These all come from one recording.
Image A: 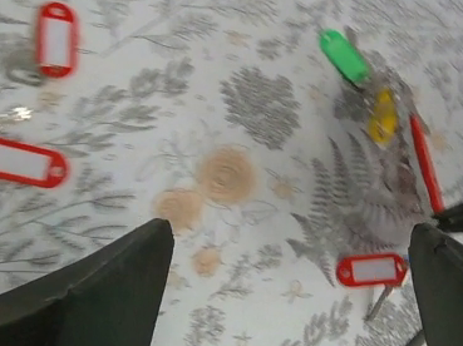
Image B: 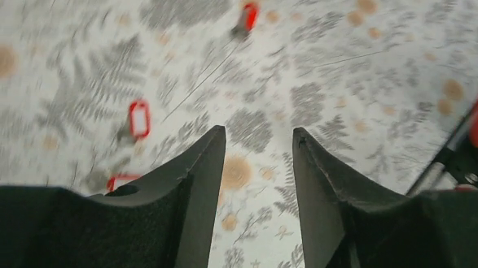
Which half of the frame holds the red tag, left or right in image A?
left
